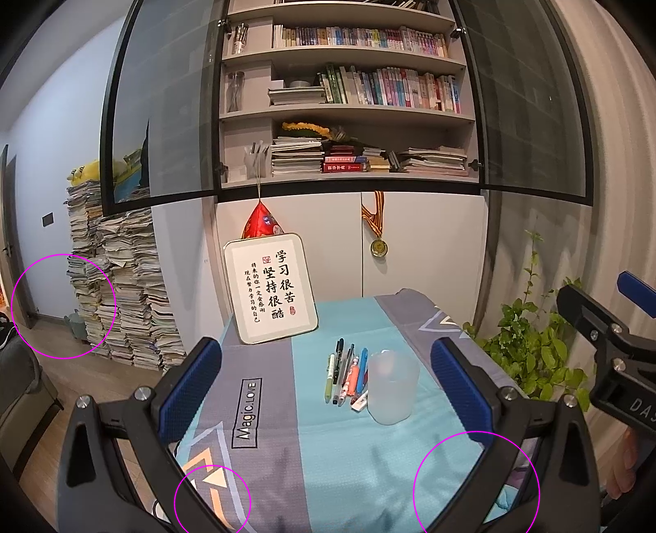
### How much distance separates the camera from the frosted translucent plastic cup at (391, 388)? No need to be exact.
About 30 cm from the camera.

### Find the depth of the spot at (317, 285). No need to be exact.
Estimated at 92 cm.

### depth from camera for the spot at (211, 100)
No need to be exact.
About 68 cm from the camera.

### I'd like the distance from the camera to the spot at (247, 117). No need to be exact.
About 77 cm from the camera.

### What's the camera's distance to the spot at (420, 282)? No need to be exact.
I'd say 94 cm.

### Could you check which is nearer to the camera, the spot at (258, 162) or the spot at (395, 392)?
Going with the spot at (395, 392).

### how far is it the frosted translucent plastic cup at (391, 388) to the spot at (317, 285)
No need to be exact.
Roughly 65 cm in a straight line.

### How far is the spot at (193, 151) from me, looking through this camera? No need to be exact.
I'd say 69 cm.

